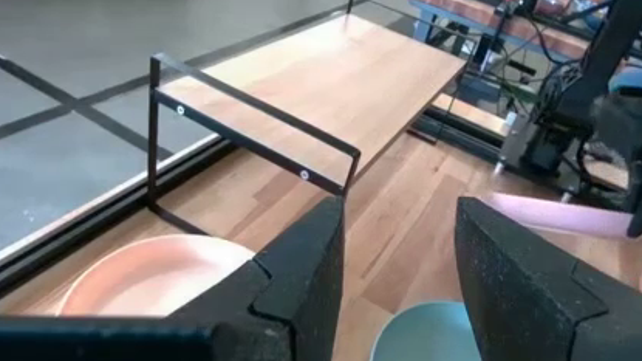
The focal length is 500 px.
- Say how far the tool tip is from the peach plate at x=157, y=276.
- ~411 mm
